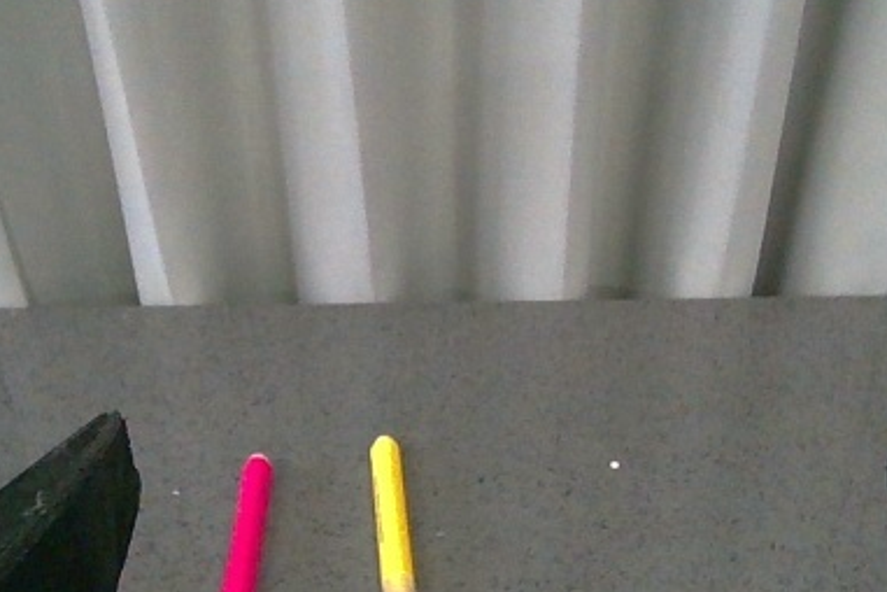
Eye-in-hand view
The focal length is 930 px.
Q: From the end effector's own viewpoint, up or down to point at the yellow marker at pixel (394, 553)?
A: down
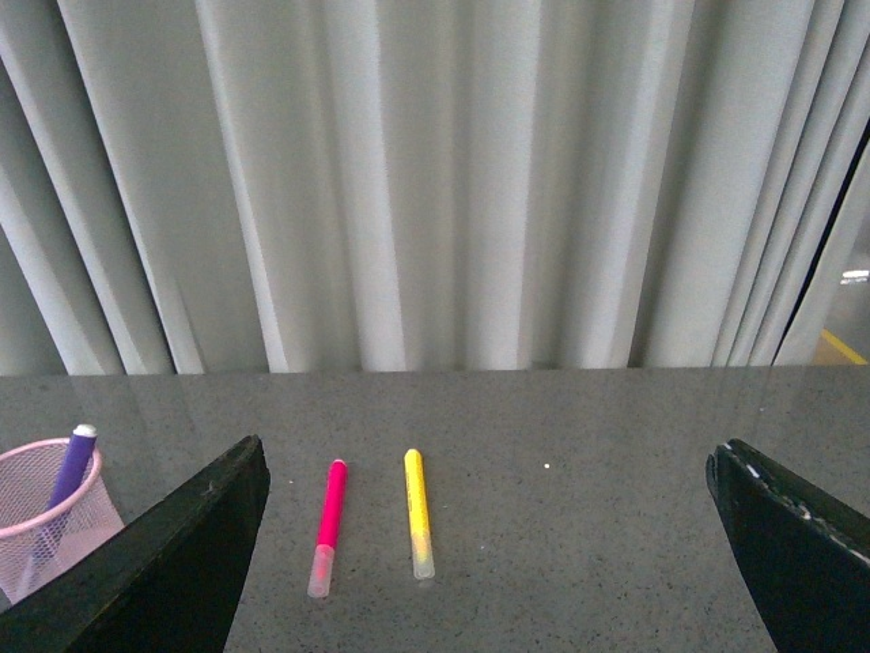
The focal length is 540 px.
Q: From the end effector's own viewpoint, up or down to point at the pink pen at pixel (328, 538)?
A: down
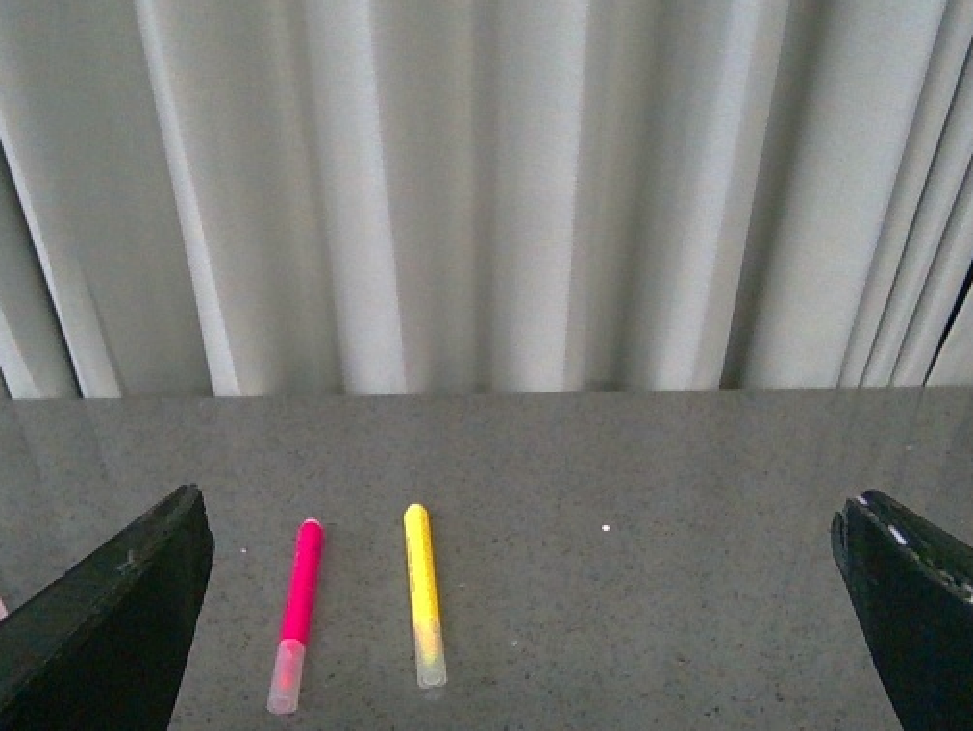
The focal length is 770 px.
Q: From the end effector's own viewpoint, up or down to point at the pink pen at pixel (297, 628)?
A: down
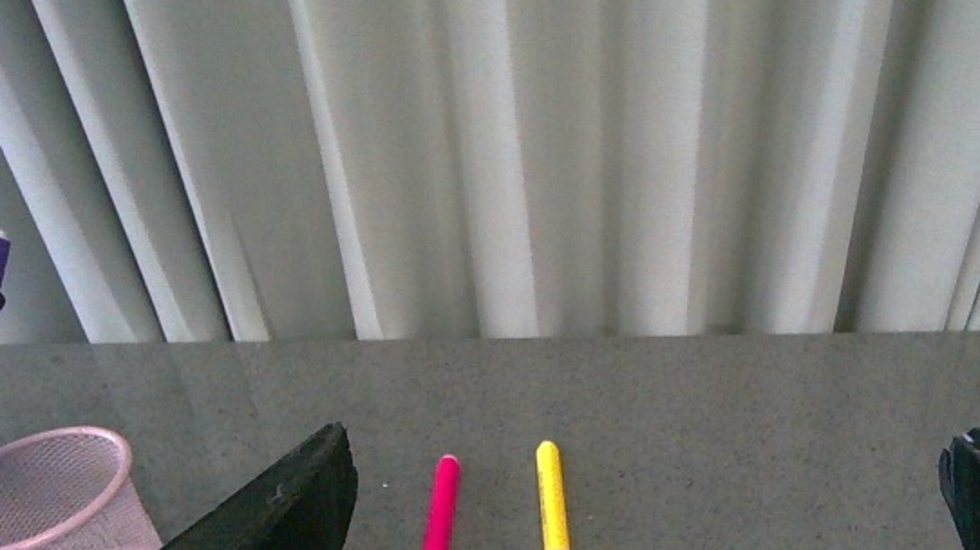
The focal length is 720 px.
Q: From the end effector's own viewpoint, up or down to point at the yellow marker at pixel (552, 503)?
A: down
